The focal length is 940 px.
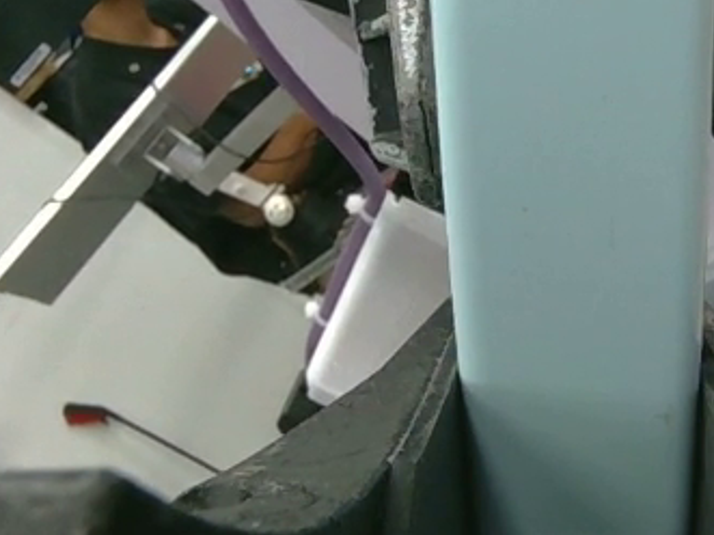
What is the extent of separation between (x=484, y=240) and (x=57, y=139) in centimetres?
302.2

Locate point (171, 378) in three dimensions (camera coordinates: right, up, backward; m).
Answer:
(-0.487, -0.302, -2.827)

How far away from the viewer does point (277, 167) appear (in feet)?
5.111

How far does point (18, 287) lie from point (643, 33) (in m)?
1.141

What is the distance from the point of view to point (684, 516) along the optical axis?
0.361 ft

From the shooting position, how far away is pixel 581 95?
8.6 cm

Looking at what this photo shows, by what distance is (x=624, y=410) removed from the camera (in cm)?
10.3

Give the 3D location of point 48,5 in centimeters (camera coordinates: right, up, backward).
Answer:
(-30.8, 27.3, -105.2)

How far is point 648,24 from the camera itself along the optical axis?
0.082 metres

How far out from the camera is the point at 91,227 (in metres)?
1.186

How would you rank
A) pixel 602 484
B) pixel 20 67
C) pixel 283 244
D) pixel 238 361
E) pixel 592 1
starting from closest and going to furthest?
1. pixel 592 1
2. pixel 602 484
3. pixel 20 67
4. pixel 283 244
5. pixel 238 361

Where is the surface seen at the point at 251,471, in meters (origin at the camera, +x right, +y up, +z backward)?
(-0.008, -0.017, -0.086)

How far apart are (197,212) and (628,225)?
64.97 inches

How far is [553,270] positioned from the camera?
0.316 ft

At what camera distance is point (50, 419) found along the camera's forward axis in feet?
8.556

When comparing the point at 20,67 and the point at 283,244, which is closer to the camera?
the point at 20,67

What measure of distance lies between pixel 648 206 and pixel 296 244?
162.4 cm

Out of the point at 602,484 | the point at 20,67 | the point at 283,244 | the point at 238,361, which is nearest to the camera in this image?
the point at 602,484

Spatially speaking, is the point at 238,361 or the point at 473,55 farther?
the point at 238,361

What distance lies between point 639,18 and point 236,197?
1568mm

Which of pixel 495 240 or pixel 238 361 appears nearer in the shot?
pixel 495 240

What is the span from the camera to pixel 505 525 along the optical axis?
0.115m
